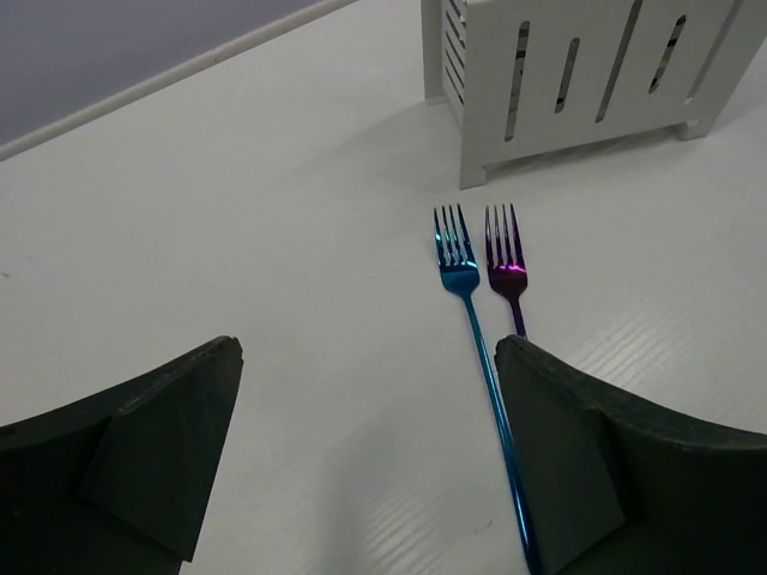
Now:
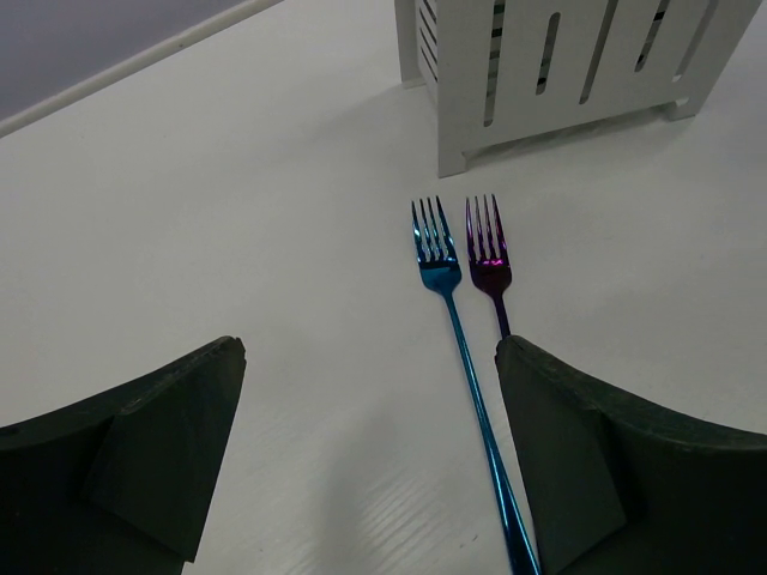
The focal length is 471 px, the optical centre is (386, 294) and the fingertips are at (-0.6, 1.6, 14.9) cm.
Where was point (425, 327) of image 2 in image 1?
[442, 328]
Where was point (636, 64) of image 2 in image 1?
[650, 86]
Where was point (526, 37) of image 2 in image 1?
[548, 60]
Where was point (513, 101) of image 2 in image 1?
[533, 118]
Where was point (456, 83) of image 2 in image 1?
[479, 100]
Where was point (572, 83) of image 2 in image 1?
[589, 103]
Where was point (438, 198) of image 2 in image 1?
[459, 206]
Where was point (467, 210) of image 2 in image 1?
[487, 218]
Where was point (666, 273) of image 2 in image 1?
[677, 280]
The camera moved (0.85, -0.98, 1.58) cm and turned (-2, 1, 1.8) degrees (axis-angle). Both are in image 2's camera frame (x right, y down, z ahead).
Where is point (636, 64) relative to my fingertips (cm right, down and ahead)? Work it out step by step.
In image 1: (650, 86)
Lens distortion: small
With the camera's turn undone = (650, 86) rotated by (2, -1, -1.8) degrees = (637, 60)
Disparity in y = 60 − 64 = -4 px, too small to triangulate
Depth by eye ≈ 28.6 cm
Right of the camera ≈ 15.4 cm
Down from the camera ≈ -14.2 cm
Offset = (right, down, depth) − fingertips = (15.4, -14.2, 28.6) − (-0.6, 1.6, 14.9) = (16.0, -15.8, 13.7) cm
Between the fingers? no
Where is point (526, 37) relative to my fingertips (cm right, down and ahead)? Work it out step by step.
In image 1: (548, 60)
Lens distortion: small
With the camera's turn undone = (548, 60) rotated by (2, -1, -1.8) degrees = (534, 36)
Disparity in x = 534 − 526 = 8 px, too small to triangulate
Depth by eye ≈ 24.5 cm
Right of the camera ≈ 7.4 cm
Down from the camera ≈ -13.5 cm
Offset = (right, down, depth) − fingertips = (7.4, -13.5, 24.5) − (-0.6, 1.6, 14.9) = (8.0, -15.1, 9.6) cm
Between the fingers? no
